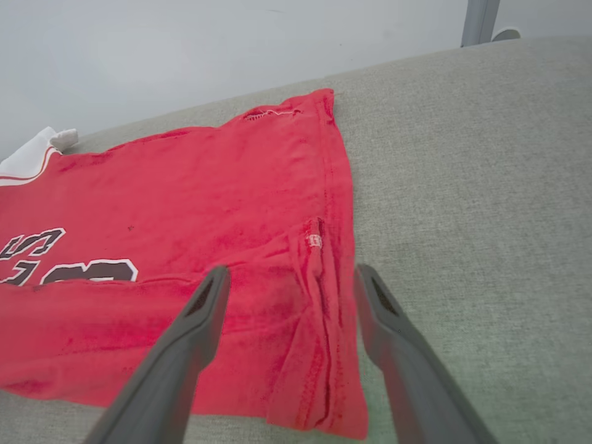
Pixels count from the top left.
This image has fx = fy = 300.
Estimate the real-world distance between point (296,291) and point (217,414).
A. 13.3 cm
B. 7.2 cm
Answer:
B
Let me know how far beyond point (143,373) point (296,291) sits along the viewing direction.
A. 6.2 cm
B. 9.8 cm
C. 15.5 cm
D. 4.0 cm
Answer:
B
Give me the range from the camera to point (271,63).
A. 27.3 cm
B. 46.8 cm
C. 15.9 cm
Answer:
B
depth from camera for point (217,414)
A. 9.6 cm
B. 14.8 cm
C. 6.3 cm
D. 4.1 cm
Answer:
B
